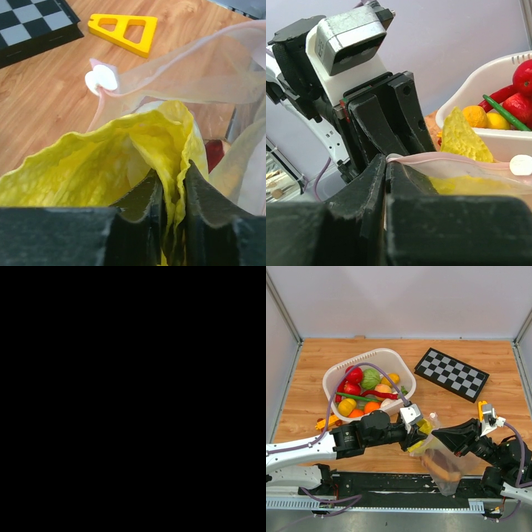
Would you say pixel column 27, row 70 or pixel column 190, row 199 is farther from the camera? Of pixel column 27, row 70 and pixel column 190, row 199, the camera is farther from pixel column 27, row 70.
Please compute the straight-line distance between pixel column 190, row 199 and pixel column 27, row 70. The direct distance between pixel column 190, row 199 and pixel column 27, row 70 works out to 17.1 in.
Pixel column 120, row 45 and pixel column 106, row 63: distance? Pixel column 106, row 63 lies at a distance from pixel column 120, row 45 of about 1.8 in.
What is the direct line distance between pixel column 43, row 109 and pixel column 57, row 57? Straight-line distance, pixel column 43, row 109 to pixel column 57, row 57: 4.2 in.
